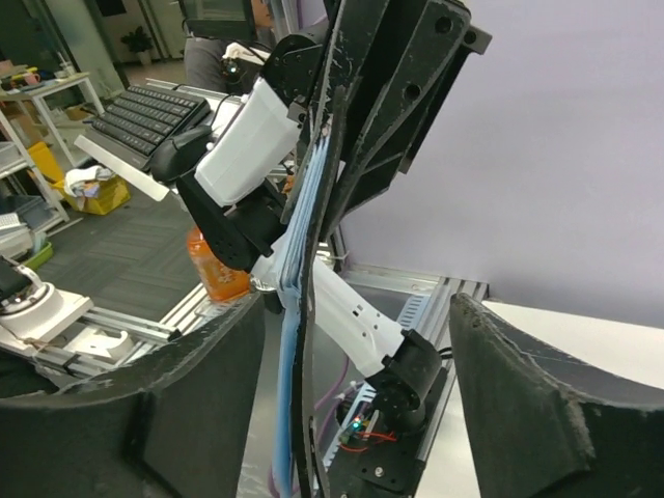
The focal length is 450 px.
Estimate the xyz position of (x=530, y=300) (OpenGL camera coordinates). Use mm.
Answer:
(357, -92, -783)

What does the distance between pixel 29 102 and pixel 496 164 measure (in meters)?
4.484

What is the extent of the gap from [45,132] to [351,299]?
4.478 meters

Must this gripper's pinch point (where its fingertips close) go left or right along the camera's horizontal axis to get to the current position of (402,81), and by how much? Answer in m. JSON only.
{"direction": "right", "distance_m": 0.025}

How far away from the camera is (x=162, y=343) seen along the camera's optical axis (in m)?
0.855

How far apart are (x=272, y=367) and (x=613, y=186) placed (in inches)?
23.31

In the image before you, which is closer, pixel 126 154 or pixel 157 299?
pixel 126 154

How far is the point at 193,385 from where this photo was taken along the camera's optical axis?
3.46 inches

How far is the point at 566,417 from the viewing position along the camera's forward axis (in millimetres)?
63

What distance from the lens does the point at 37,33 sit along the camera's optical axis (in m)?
4.344

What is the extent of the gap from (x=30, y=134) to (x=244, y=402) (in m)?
4.712

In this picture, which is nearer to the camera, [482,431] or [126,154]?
[482,431]

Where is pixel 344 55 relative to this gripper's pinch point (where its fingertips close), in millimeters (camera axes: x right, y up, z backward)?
(-2, 108, -61)

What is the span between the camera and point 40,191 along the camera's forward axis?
337.0 centimetres

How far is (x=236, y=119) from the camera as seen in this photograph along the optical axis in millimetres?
437

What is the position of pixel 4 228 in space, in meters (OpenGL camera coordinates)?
(-1.948, 0.121, -2.787)

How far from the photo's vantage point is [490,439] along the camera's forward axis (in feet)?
0.335

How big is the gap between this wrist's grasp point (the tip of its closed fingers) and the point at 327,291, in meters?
0.385

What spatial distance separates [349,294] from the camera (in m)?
0.543

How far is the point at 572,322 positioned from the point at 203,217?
0.578m

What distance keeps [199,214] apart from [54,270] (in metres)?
2.774

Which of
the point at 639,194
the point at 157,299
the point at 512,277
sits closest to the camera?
the point at 639,194

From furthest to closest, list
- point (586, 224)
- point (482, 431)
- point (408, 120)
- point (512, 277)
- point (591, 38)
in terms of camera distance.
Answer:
point (512, 277) > point (586, 224) > point (591, 38) > point (408, 120) > point (482, 431)

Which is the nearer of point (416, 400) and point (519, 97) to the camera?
point (416, 400)

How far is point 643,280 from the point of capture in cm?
65.8

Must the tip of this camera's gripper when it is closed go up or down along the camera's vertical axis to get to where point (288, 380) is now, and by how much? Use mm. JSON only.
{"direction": "down", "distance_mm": 24}

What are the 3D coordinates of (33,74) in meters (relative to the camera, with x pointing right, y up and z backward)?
(-2.658, 1.563, -4.162)
